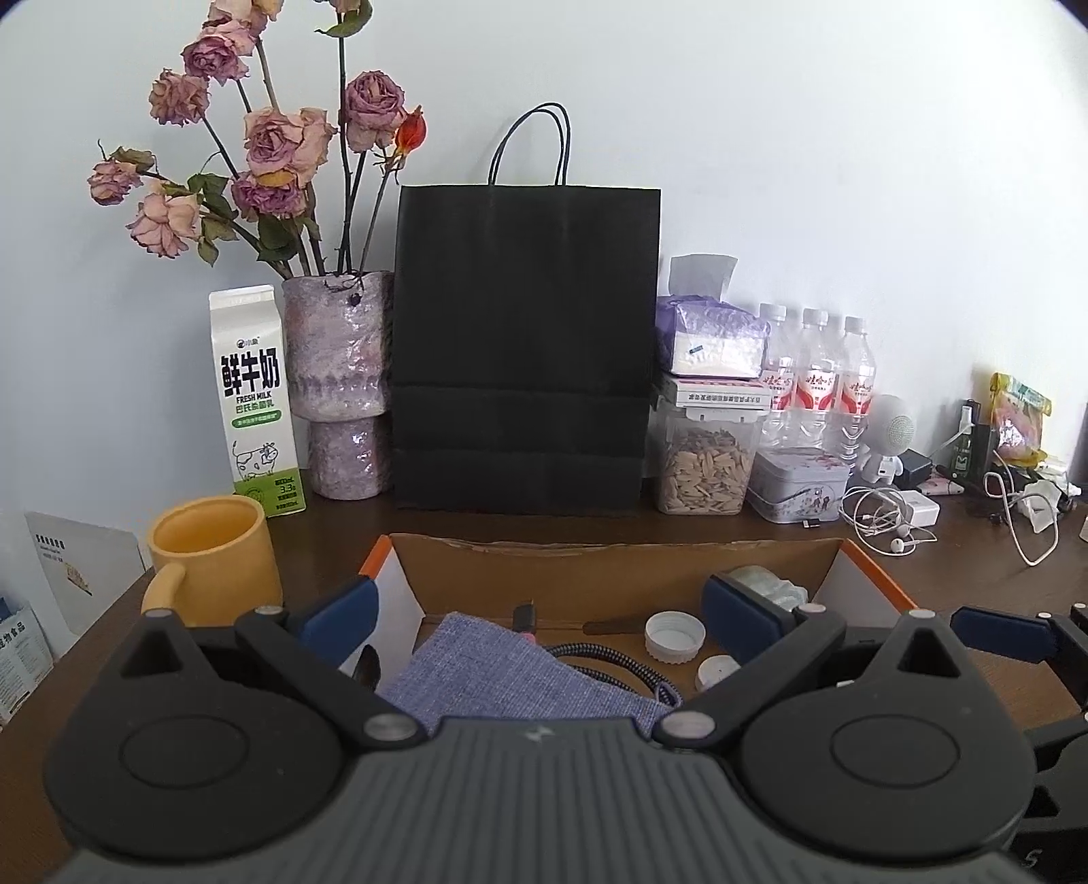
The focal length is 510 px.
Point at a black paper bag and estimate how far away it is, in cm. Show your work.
Pixel: (528, 341)
Opposite edges: (394, 302), (653, 313)
Size in pixels = √((653 − 394)² + (313 − 302)²) = 259 px
True size ≈ 24.8 cm
Distance from the camera = focal length × true size ÷ size in pixels = 510 × 24.8 ÷ 259 = 48.8 cm
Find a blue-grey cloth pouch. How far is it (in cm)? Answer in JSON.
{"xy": [504, 670], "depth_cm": 20.8}
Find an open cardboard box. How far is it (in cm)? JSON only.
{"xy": [613, 555], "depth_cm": 32.4}
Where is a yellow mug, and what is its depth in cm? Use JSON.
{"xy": [215, 555], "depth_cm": 27.4}
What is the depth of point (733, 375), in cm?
46.1
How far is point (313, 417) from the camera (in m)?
0.481
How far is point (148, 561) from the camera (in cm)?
70.1
